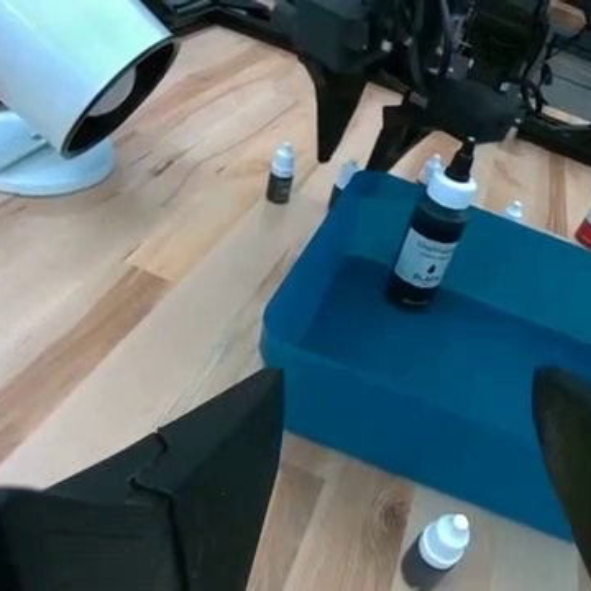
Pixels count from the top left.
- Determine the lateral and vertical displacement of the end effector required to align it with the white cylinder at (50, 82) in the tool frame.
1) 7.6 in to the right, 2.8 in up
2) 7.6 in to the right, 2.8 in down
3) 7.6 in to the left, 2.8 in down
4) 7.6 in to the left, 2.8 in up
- 4
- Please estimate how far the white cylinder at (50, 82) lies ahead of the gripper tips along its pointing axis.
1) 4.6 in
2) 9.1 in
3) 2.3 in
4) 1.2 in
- 2
